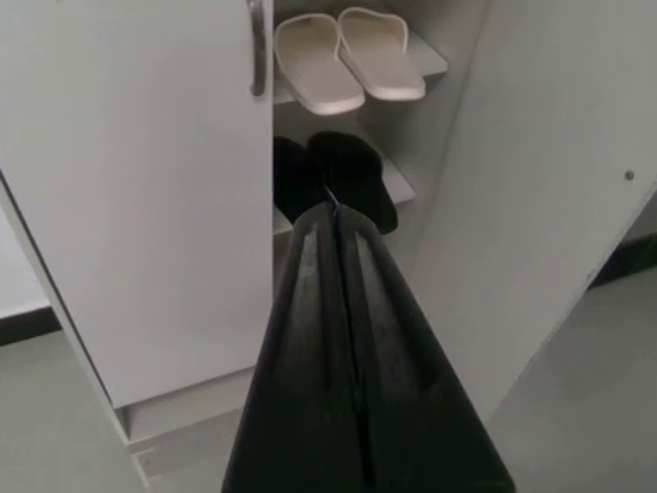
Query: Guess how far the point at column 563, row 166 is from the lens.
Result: 64.5 cm
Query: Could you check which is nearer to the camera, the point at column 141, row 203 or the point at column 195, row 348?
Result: the point at column 141, row 203
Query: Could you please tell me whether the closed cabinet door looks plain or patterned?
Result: Plain, with no pattern
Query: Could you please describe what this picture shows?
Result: A dark gripper points toward an open white cabinet that holds a pair of light slippers on one shelf and a pair of black ones on the shelf below.
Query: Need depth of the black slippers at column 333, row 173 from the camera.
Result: 88.2 cm
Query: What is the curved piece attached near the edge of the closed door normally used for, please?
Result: It is a handle used for pulling the door open or closed.
